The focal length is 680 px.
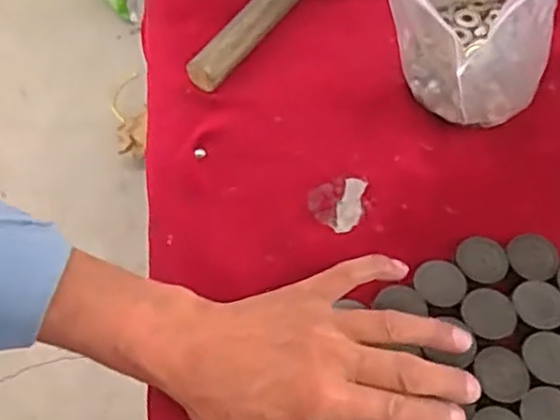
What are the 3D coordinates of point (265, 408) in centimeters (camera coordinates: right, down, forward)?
(-0.8, 10.5, 36.1)

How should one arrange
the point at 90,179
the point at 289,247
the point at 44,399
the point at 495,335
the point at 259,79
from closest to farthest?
the point at 495,335
the point at 289,247
the point at 259,79
the point at 44,399
the point at 90,179

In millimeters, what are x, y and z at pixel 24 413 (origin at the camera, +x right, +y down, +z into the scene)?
(-430, 342, 1122)

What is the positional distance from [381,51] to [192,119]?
0.168 m

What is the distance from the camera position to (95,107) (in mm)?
1447

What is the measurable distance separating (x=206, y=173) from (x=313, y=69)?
0.130 metres

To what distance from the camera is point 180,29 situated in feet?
1.929

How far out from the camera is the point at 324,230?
1.570 feet

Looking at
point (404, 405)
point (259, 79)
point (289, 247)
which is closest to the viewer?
point (404, 405)

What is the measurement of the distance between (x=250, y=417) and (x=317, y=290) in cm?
8.3

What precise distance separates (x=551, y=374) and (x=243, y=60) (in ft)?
1.050

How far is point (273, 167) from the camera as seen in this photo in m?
0.508

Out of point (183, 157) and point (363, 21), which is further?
point (363, 21)

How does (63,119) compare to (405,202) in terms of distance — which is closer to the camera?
(405,202)

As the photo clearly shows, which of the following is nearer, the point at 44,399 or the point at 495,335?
the point at 495,335

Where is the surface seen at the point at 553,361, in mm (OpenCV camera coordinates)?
(163, 90, 416)

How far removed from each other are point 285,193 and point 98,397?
77.4 centimetres

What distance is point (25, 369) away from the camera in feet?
3.710

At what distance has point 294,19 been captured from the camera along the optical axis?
57.3cm

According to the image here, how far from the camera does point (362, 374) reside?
1.213 ft

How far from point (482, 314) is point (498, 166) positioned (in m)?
0.135

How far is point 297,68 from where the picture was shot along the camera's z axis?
0.552 m

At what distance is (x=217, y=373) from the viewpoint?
36.7 cm
